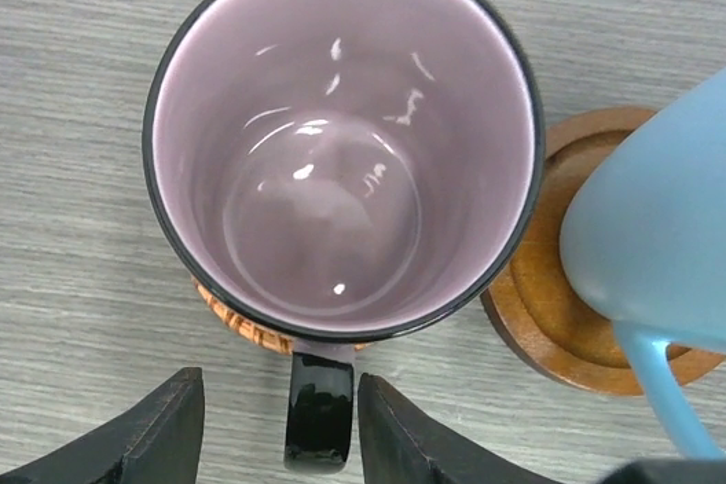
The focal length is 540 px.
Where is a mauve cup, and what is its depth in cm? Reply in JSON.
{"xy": [343, 139], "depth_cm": 19.0}
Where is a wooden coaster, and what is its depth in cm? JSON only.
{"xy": [556, 333], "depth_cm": 20.0}
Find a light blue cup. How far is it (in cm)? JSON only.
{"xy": [645, 223], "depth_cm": 14.3}
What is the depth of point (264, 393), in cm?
20.8
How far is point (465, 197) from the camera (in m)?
0.144
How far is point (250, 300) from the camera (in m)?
0.120
